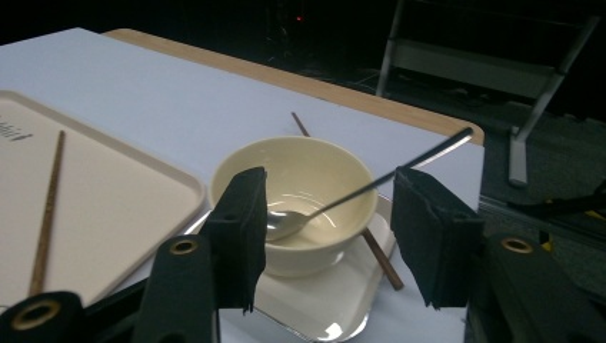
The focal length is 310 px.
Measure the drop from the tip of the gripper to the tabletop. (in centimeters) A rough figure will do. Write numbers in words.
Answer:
fifteen centimetres
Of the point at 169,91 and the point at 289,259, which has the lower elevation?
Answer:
the point at 169,91
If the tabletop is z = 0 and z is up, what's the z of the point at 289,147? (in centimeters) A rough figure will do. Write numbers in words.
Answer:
six centimetres
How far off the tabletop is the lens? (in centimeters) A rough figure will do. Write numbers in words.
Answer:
twenty-two centimetres
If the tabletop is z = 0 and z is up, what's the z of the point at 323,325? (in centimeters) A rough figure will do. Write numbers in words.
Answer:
zero centimetres
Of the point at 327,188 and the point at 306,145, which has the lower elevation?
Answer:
the point at 327,188
